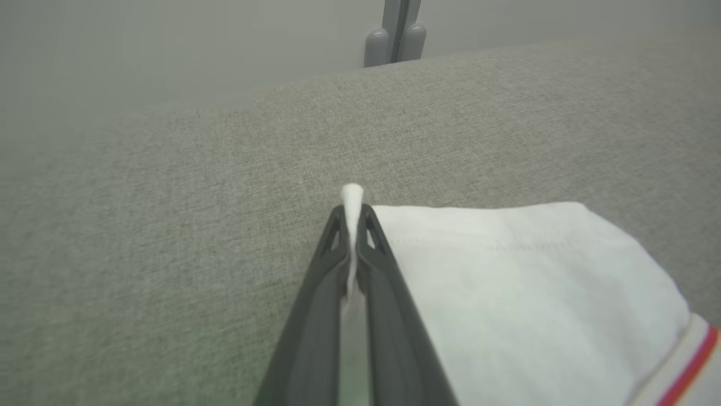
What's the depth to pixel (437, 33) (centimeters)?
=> 45.1 centimetres.
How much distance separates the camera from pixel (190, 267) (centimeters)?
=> 9.6 centimetres.
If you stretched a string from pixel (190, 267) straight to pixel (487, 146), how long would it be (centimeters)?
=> 13.6 centimetres.
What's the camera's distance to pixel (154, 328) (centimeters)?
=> 8.5 centimetres.
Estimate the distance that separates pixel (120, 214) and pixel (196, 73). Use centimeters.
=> 36.9 centimetres.
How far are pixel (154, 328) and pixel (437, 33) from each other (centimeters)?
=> 51.9 centimetres.
